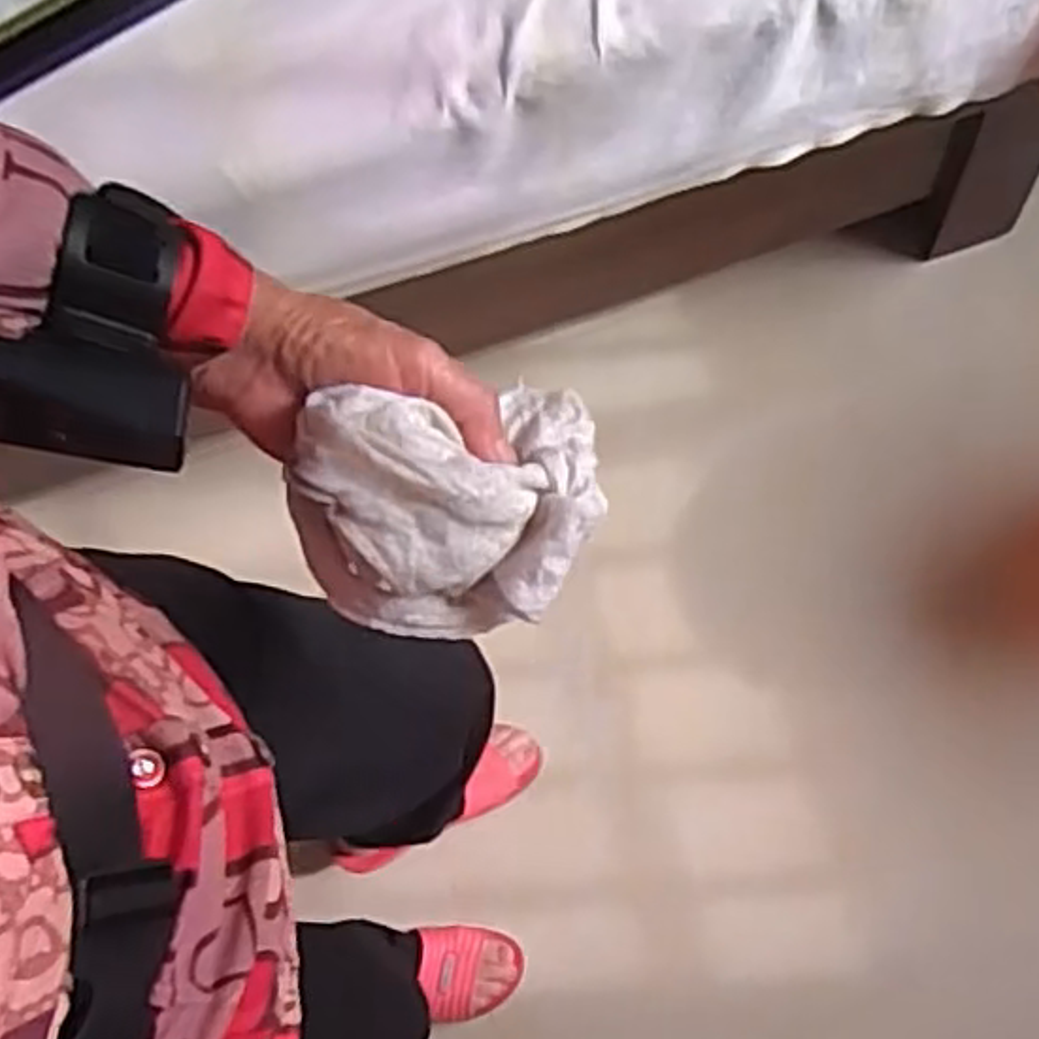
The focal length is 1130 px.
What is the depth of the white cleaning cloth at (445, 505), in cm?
42.5
